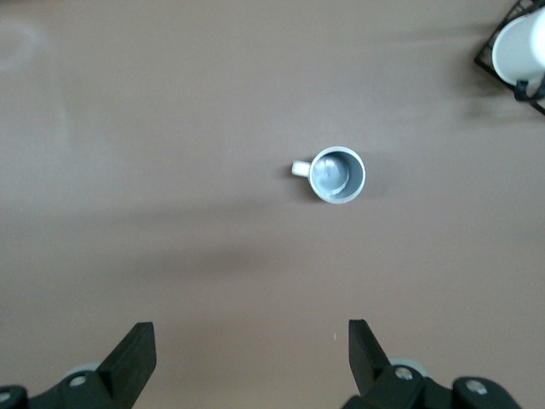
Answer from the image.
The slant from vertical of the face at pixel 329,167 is 82 deg.
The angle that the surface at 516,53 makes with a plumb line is 5 deg.
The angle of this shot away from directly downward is 7 deg.
